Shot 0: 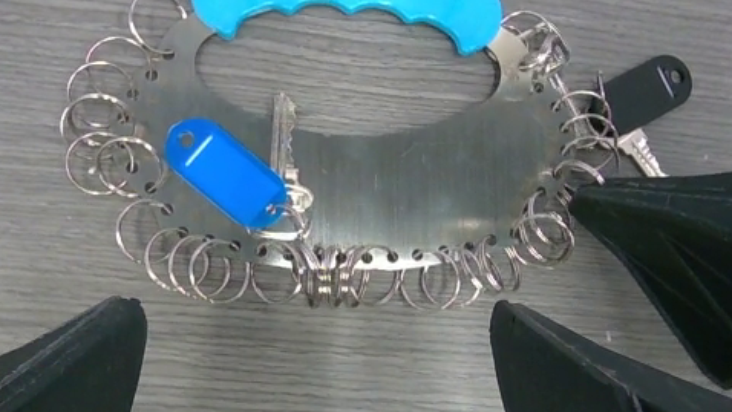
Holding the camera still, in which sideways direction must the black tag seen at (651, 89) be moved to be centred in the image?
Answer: Left
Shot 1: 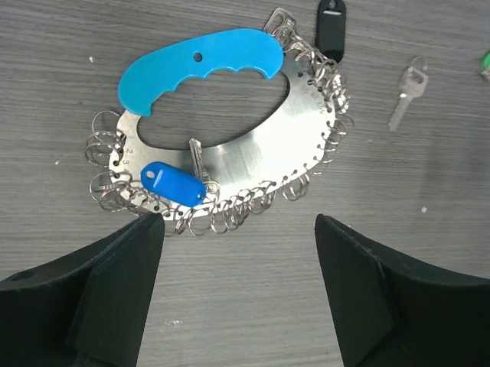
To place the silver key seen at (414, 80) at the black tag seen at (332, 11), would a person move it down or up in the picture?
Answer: Up
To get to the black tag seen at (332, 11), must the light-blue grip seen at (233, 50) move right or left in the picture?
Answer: Right
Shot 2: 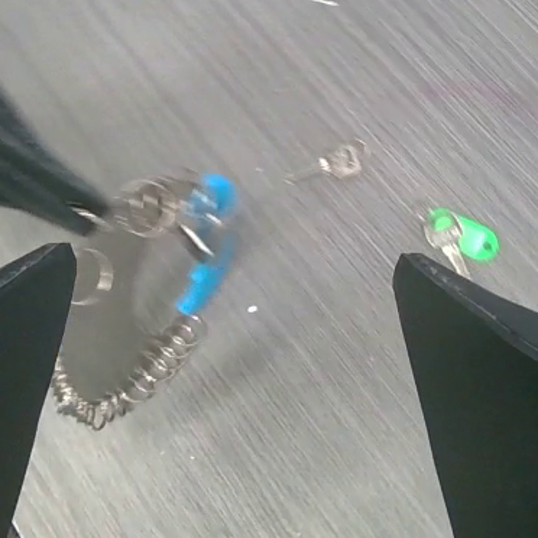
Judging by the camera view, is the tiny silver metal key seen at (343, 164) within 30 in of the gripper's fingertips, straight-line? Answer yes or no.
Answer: Yes
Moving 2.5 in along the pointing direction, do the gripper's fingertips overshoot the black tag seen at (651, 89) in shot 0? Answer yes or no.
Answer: No
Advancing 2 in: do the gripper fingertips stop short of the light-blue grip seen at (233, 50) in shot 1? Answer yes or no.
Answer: Yes
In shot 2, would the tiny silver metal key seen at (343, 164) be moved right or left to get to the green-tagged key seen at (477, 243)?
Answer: Right
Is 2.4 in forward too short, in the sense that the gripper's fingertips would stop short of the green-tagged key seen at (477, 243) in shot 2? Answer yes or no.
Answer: Yes
